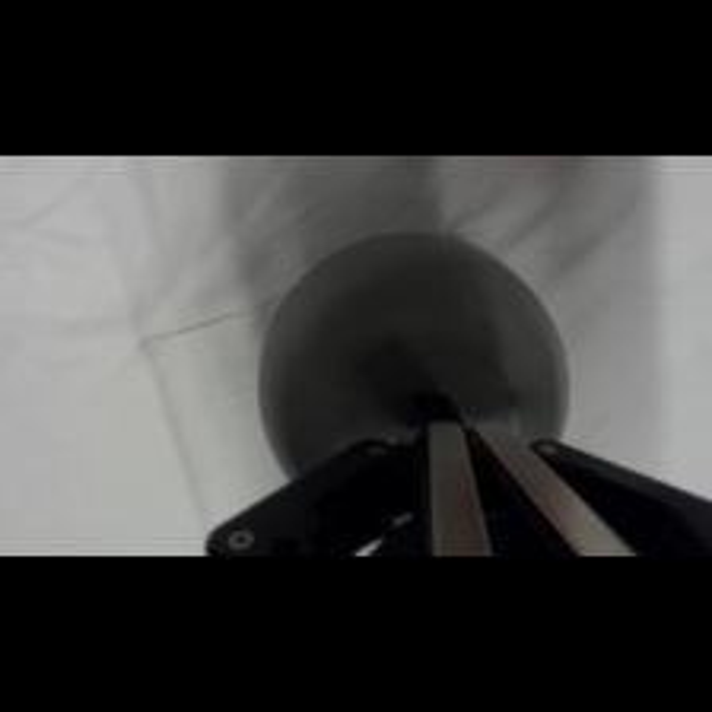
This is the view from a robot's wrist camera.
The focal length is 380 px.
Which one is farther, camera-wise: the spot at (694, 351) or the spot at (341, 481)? The spot at (694, 351).
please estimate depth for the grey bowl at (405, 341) Around 15.9 centimetres.
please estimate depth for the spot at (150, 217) Around 20.7 centimetres.
